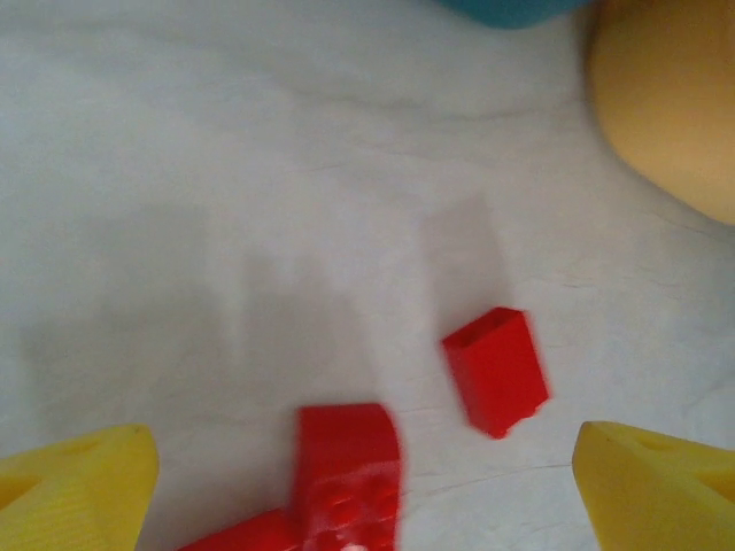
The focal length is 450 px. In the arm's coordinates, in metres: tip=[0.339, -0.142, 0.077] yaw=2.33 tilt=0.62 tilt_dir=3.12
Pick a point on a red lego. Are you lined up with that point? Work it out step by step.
Red lego: pixel (490, 355)
Going straight down, the gripper lands at: (282, 381)
Gap right in the picture ≈ 0.071 m
Gap up in the picture ≈ 0.005 m
Picture right, in the arm's axes = (cos(yaw), sin(yaw)) = (cos(2.33), sin(2.33)) = (-0.688, 0.725)
Picture up, in the arm's axes = (-sin(yaw), cos(yaw)) = (-0.725, -0.688)
Move = gap right × picture right + gap up × picture up = 0.071 × (-0.688, 0.725) + 0.005 × (-0.725, -0.688) = (-0.052, 0.048) m
Goal = tip + move = (0.339, -0.142) + (-0.052, 0.048) = (0.287, -0.094) m
Distance to move = √((-0.052)² + 0.048²) = 0.071 m
Lined up (within 0.02 m)? 0.071 ≥ 0.02, so no
